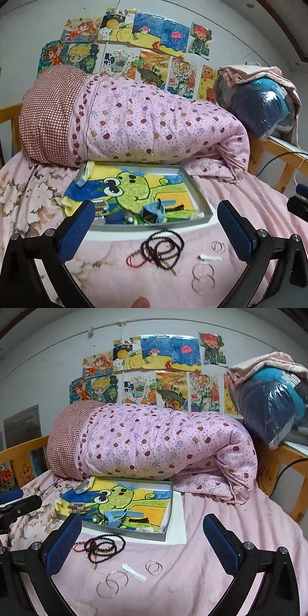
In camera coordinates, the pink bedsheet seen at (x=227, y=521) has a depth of thirty-four centimetres.
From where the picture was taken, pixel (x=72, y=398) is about one hundred fourteen centimetres away.
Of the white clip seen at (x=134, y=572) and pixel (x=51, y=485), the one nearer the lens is the white clip seen at (x=134, y=572).
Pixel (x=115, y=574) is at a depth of twenty-two centimetres.
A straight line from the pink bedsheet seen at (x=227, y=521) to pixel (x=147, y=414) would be fifty centimetres long.
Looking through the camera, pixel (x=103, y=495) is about fifty-one centimetres away.
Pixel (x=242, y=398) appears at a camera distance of forty-seven centimetres.
